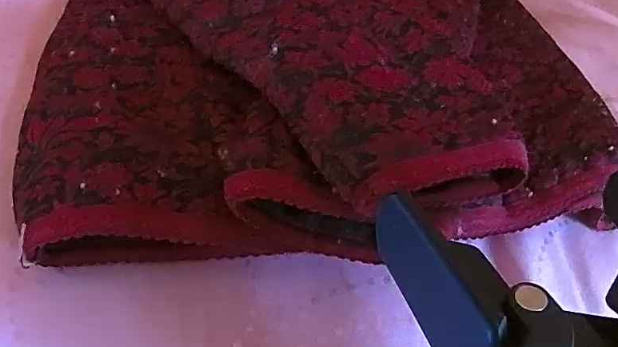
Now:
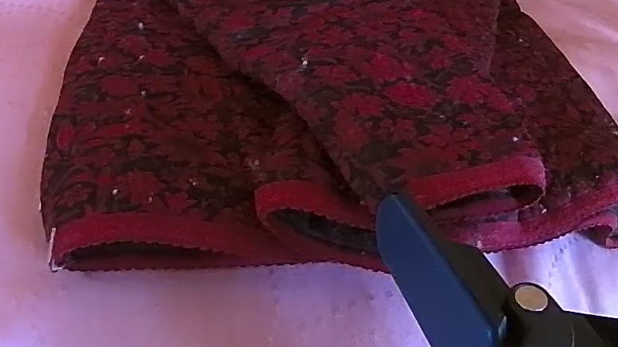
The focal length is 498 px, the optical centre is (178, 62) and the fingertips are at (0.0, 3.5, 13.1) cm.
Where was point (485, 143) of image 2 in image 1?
[464, 126]
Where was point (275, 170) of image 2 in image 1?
[245, 159]
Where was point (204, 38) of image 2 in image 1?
[177, 28]
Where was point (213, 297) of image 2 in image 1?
[189, 288]
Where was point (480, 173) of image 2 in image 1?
[459, 157]
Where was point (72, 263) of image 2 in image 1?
[45, 258]
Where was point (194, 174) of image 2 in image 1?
[164, 165]
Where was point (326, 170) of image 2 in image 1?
[297, 157]
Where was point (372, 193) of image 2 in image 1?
[344, 179]
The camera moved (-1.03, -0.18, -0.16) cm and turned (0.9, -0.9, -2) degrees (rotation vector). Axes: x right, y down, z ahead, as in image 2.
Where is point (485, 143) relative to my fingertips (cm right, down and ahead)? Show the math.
Match in image 1: (464, 126)
Lens distortion: too large to triangulate
Depth by eye ≈ 17.7 cm
Right of the camera ≈ 12.8 cm
Down from the camera ≈ 3.4 cm
Offset = (right, down, depth) - fingertips = (12.8, 3.4, 17.7) - (0.0, 3.5, 13.1) = (12.8, -0.1, 4.6) cm
Between the fingers? no
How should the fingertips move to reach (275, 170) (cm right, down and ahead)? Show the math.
Match in image 1: (245, 159)
Lens distortion: too large to triangulate
Depth by eye ≈ 21.0 cm
Right of the camera ≈ 4.2 cm
Down from the camera ≈ 4.7 cm
Offset = (right, down, depth) - fingertips = (4.2, 4.7, 21.0) - (0.0, 3.5, 13.1) = (4.2, 1.2, 7.9) cm
Between the fingers? no
